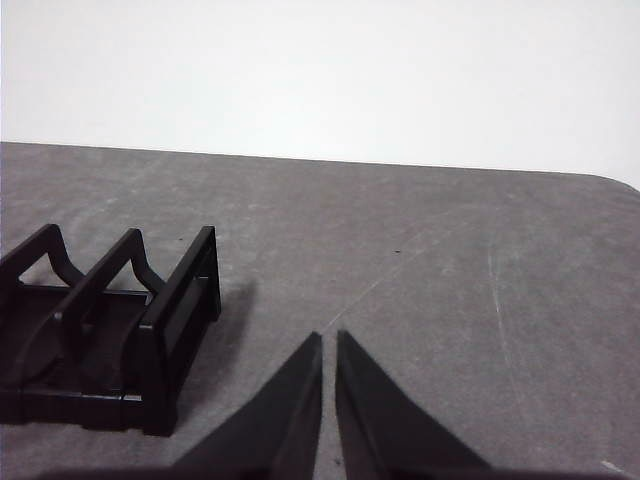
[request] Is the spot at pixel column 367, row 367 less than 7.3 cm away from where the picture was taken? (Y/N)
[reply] N
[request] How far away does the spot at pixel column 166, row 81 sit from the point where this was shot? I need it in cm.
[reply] It's roughly 68.4 cm from the lens.
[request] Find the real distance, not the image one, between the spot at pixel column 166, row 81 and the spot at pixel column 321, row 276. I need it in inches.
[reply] About 17.6 in.
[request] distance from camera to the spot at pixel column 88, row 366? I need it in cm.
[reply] 25.6 cm from the camera.
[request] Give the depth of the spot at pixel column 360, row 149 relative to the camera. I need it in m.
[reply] Somewhere near 0.719 m.
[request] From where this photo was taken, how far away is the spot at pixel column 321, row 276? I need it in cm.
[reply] The spot at pixel column 321, row 276 sits about 42.0 cm away.
